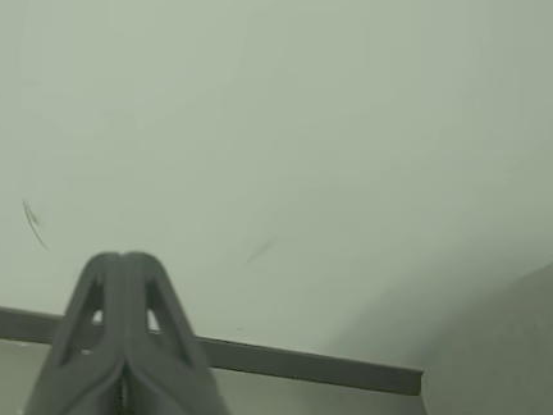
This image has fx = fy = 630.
<question>What's the camera's distance to pixel <26, 296>?</question>
<answer>26.8 in.</answer>
<question>Which is the more distant of pixel <429, 78> and pixel <301, 351>?</question>
<answer>Pixel <301, 351>.</answer>
<question>Which of pixel <90, 58> and pixel <80, 224> is at the front, depth-wise?</question>
<answer>Pixel <90, 58>.</answer>
<question>If you stretched a string from pixel <425, 82> straight to pixel <26, 296>, how long would it be?</question>
<answer>18.9 in.</answer>
<question>Tell me the distance from the camera to pixel <88, 172>.</question>
<answer>23.9 in.</answer>
<question>Distance between pixel <80, 224> and pixel <90, 58> please</question>
<answer>7.4 in.</answer>
<question>Measure how far pixel <88, 172> and pixel <429, 78> are from each other.</question>
<answer>13.4 in.</answer>
